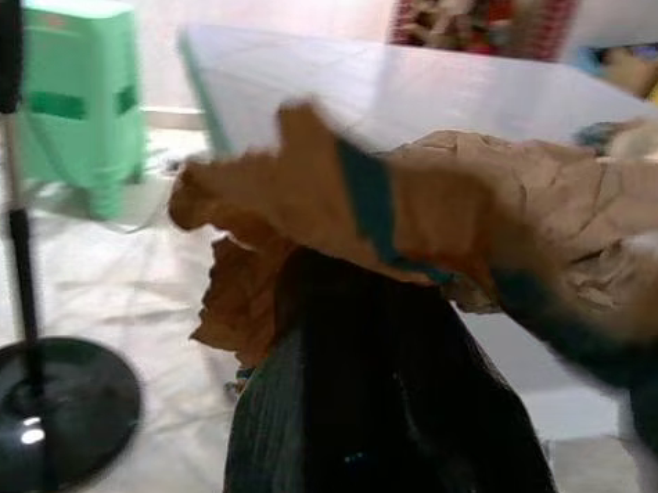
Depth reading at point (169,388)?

About 111.1 centimeters

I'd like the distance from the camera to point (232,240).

About 9.2 centimeters

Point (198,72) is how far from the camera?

About 61.2 centimeters

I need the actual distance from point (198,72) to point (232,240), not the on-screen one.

About 56.9 centimeters

